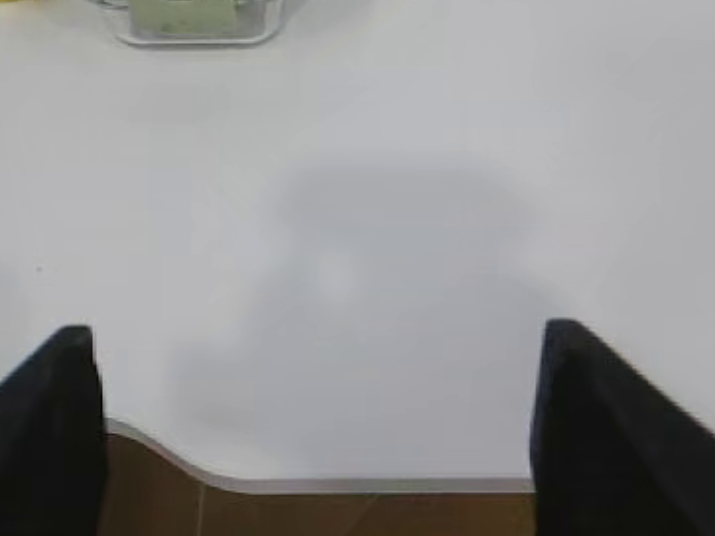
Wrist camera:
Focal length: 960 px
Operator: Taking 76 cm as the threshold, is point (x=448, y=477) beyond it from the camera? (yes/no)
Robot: no
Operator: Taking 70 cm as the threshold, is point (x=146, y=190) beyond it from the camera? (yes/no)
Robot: no
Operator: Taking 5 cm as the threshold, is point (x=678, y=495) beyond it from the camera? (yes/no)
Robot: yes
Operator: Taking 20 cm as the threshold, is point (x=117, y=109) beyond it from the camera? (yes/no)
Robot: yes
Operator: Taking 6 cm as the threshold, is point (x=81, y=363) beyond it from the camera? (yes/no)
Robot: yes
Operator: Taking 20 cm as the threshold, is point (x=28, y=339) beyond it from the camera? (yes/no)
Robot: yes
